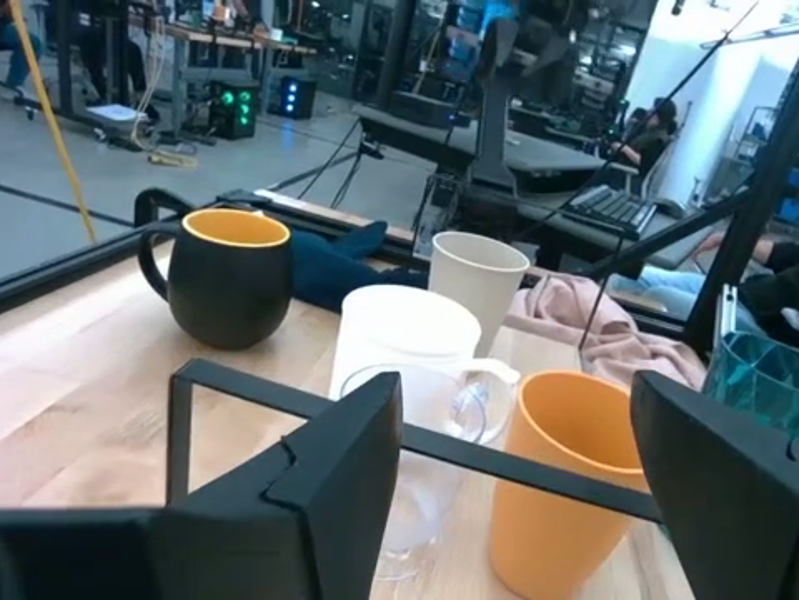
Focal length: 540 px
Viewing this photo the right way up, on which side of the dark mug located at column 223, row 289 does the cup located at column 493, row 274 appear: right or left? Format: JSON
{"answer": "right"}
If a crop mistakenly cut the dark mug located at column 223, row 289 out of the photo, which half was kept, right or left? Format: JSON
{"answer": "right"}
